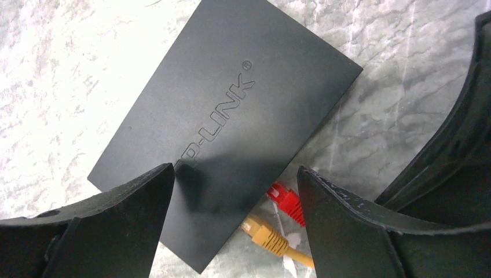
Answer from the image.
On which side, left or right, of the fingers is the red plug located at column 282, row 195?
Right.
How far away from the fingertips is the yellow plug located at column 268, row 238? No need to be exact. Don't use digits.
Fifty-one millimetres.
